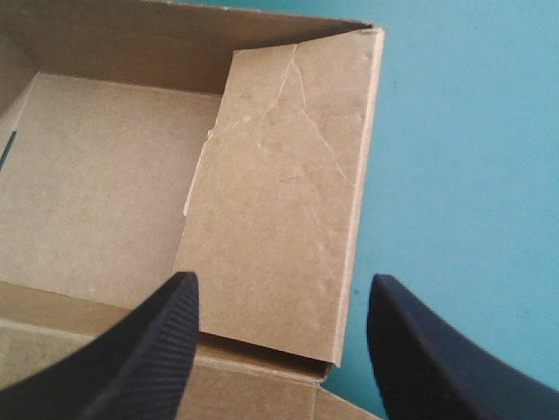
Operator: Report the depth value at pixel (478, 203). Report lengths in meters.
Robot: approx. 0.311 m
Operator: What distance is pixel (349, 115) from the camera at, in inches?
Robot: approx. 8.9 in
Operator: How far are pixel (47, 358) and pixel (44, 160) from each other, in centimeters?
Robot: approx. 20.3 cm
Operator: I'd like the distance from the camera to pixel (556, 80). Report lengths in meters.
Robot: approx. 0.339 m
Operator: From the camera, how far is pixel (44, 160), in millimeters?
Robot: approx. 347 mm
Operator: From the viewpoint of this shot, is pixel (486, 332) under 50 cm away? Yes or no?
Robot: yes
